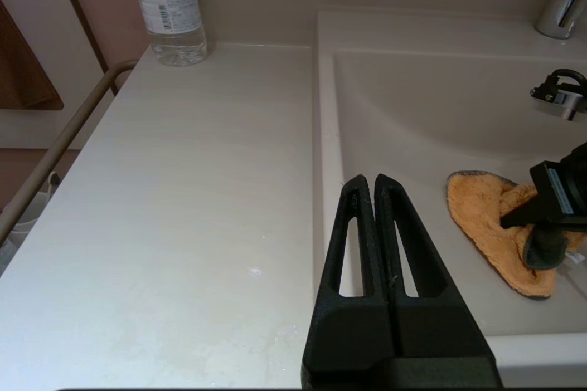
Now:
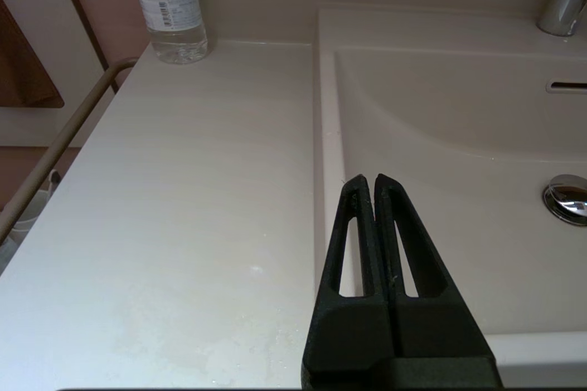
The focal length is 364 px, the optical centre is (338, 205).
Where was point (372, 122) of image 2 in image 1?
[371, 124]
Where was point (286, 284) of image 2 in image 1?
[285, 286]
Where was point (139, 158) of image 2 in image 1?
[138, 160]
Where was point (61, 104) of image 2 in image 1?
[60, 106]
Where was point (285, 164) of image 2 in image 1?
[284, 166]
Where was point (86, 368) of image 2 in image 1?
[84, 370]
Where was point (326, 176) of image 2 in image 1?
[325, 178]
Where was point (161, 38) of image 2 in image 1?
[161, 41]
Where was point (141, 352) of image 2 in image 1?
[140, 354]
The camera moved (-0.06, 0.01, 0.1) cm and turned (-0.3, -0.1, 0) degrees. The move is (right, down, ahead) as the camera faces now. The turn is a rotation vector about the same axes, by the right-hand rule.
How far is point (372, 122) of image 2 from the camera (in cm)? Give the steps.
In image 1: (371, 124)
Lens distortion: small
With the camera's turn undone = (371, 124) rotated by (0.3, 0.1, 0) degrees = (372, 122)
Shift in x = 372 − 372 = 0 px, too small to triangulate
Depth ≈ 44.2 cm
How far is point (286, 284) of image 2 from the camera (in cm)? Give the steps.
In image 1: (285, 286)
Lens distortion: small
With the camera's turn undone = (285, 286) rotated by (0.3, 0.1, 0) degrees = (286, 284)
Shift in x = 286 − 286 = 0 px, too small to triangulate
Depth ≈ 27.1 cm
